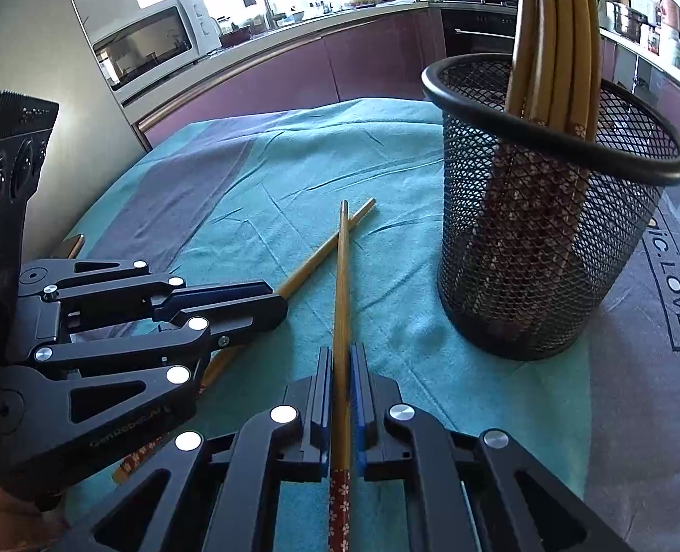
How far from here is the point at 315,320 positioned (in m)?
0.14

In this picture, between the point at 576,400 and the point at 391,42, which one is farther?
the point at 391,42

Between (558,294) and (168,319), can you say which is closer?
(558,294)

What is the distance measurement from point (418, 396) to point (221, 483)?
0.261ft

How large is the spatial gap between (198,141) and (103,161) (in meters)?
0.20

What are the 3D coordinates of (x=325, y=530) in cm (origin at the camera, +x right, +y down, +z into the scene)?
(-0.5, 9.4, 8.4)

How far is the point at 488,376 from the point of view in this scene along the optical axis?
10.9 centimetres

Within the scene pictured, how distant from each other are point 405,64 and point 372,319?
6.073 ft

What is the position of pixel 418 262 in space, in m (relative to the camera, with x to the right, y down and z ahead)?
(0.040, -0.007, 0.152)

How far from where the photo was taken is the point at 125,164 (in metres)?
0.41

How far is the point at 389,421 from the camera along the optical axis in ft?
0.25

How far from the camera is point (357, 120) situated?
0.25m

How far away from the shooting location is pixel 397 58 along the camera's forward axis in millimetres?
1335

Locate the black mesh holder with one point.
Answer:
(550, 255)

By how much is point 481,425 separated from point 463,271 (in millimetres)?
60

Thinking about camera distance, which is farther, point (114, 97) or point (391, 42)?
point (391, 42)

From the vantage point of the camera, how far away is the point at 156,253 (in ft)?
0.69

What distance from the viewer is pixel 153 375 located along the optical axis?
0.253ft
